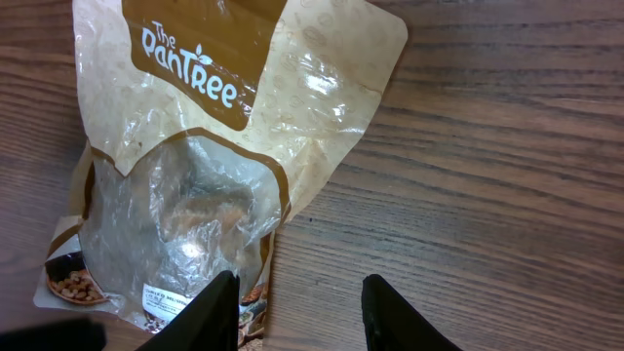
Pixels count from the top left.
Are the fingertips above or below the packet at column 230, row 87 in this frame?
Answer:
Below.
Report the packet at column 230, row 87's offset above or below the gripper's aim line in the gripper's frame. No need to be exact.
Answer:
2 inches up.
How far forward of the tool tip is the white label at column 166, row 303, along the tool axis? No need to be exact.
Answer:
2 inches.
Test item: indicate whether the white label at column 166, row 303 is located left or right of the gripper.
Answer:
Left.
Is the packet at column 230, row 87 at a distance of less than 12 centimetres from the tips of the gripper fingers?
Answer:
Yes.
